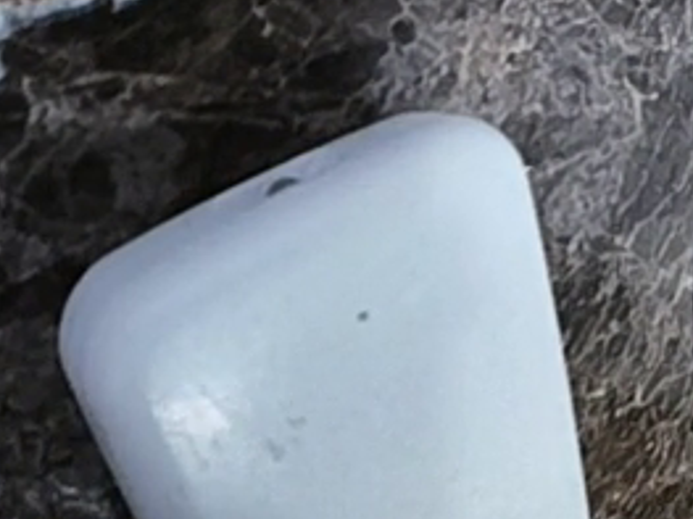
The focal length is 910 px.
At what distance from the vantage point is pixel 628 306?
0.463 feet

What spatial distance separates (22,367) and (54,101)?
0.027 m

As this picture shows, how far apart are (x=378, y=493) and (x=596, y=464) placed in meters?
0.066

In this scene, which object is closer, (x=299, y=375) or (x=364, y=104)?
(x=299, y=375)

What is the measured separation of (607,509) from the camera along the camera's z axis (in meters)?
0.150

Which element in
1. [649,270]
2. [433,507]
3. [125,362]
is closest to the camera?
[125,362]

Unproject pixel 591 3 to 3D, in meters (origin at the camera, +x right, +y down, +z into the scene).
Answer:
(0.036, -0.036, 0.125)

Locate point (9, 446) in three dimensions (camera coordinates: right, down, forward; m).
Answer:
(-0.035, 0.020, 0.089)

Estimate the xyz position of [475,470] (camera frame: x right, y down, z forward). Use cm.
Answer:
(1.5, 2.4, 10.0)

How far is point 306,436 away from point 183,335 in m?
0.017

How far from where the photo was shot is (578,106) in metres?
0.126

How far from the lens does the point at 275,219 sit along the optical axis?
82mm

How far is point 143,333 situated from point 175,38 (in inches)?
1.29

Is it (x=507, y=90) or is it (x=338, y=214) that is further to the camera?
(x=507, y=90)

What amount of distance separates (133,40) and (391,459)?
51mm

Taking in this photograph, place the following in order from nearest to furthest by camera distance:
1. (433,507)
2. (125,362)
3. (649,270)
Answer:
(125,362) < (433,507) < (649,270)

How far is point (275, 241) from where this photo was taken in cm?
8.2

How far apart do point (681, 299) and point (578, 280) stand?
0.095 ft

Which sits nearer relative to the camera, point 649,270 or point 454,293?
point 454,293

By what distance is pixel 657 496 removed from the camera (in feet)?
0.519

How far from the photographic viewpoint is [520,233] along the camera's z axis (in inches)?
3.80

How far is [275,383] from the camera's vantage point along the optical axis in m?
0.083

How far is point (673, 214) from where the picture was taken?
0.144m
